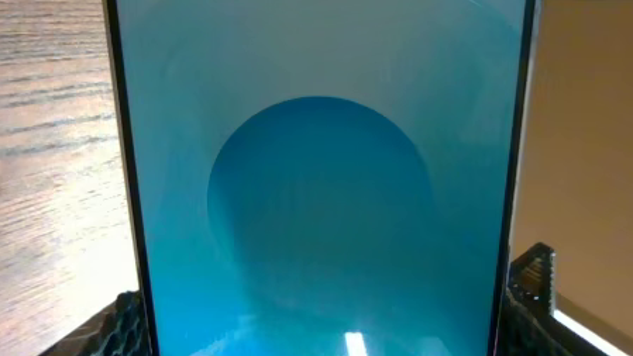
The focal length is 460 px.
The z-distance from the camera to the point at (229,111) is 80 mm.
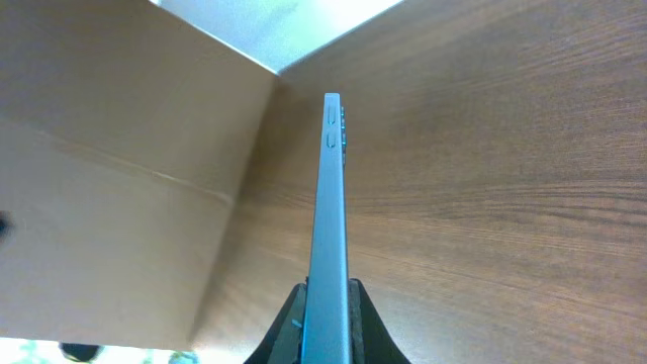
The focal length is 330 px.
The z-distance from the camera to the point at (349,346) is 60 mm.
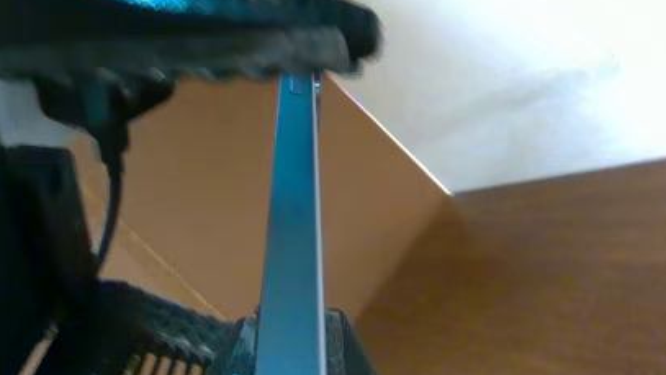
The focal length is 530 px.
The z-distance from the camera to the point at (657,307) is 474 mm.
